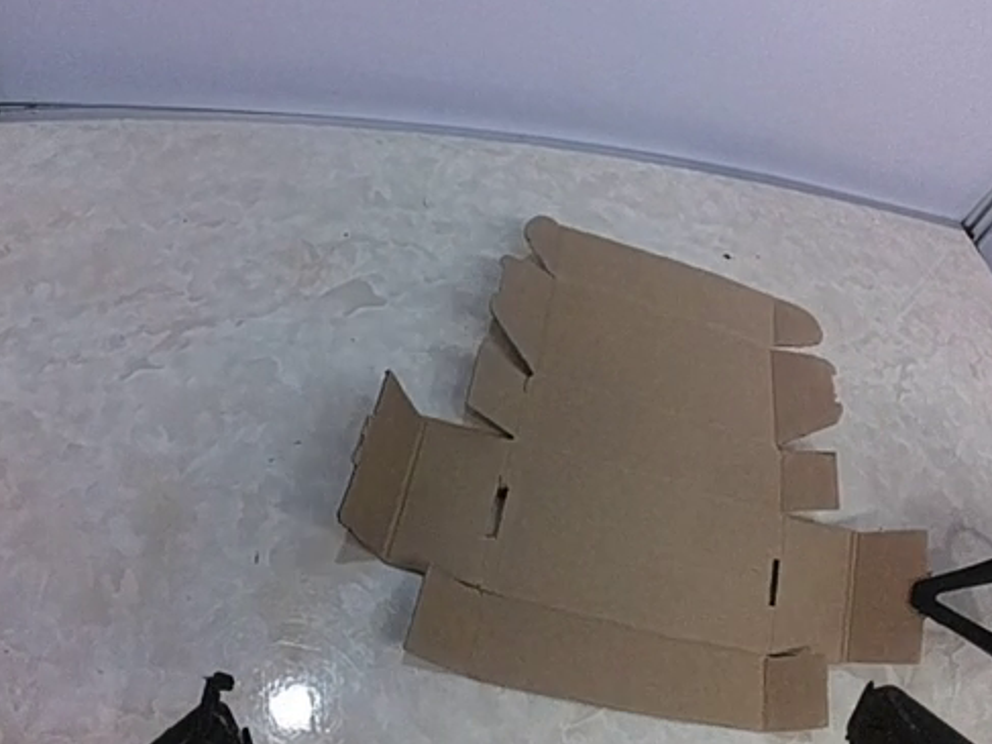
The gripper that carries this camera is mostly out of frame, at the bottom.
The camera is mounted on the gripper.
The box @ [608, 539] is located 12.7 inches from the end effector's fingertips.
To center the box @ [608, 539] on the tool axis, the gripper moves 1.6 inches to the right and 6.8 inches down.
